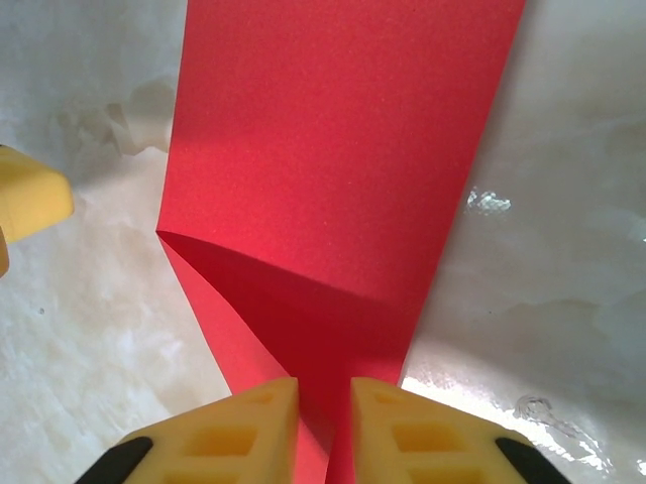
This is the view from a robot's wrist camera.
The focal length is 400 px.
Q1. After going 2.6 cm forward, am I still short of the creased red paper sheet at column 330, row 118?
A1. Yes.

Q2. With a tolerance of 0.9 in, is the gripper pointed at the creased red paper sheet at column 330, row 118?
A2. No.

